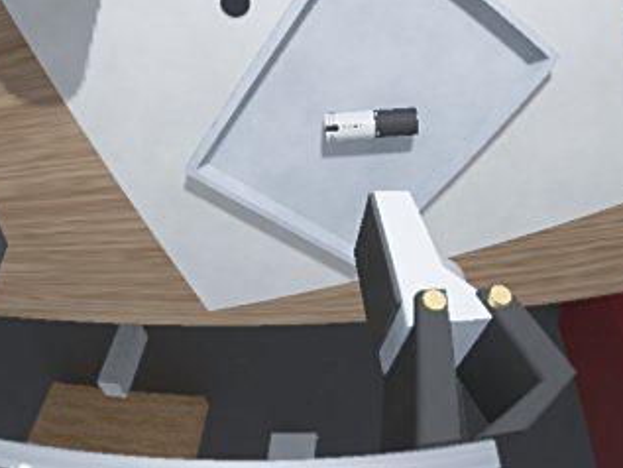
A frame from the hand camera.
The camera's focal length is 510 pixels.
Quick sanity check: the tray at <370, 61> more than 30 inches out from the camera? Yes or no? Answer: no
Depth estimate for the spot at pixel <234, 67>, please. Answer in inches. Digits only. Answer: 14.3
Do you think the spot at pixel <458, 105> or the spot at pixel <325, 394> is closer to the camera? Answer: spot at pixel <458, 105>
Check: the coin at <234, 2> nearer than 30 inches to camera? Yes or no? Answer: yes
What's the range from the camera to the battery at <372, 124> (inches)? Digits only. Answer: 14.4
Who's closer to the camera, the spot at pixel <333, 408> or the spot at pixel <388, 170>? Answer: spot at pixel <388, 170>
